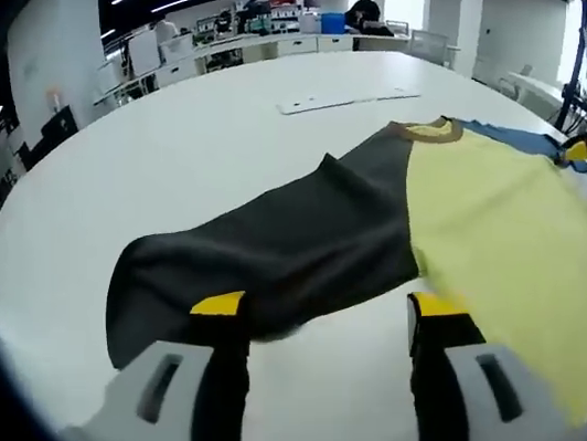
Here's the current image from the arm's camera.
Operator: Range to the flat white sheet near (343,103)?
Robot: Around 14.0 in.
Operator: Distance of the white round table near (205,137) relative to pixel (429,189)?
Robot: About 12.1 in, straight-line.
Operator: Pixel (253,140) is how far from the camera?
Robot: Its depth is about 11.5 in.
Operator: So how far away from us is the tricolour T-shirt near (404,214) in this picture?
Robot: Its depth is about 6.9 in.
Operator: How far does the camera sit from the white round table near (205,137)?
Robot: Roughly 12.6 in from the viewpoint.
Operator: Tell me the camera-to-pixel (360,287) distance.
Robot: Around 5.6 in.
